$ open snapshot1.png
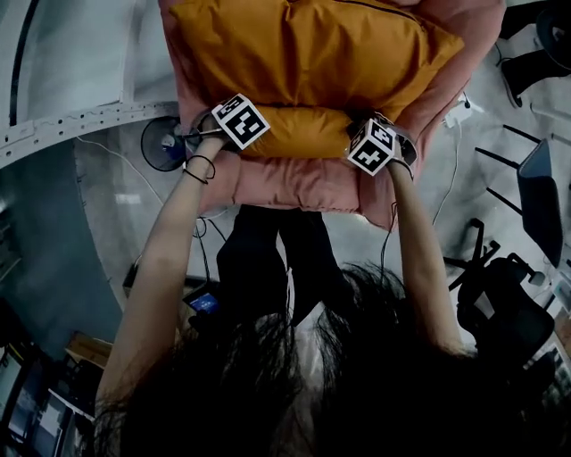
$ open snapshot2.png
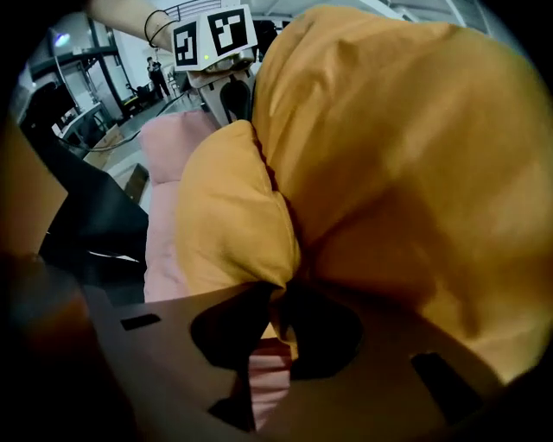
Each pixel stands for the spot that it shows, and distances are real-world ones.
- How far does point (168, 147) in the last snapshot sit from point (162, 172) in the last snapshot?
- roughly 74 mm
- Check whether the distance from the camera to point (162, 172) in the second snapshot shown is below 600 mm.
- yes
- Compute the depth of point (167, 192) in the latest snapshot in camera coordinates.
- roughly 271 mm
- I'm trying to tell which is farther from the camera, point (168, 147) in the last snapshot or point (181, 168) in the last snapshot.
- point (181, 168) in the last snapshot
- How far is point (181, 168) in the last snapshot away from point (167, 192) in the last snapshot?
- roughly 74 mm
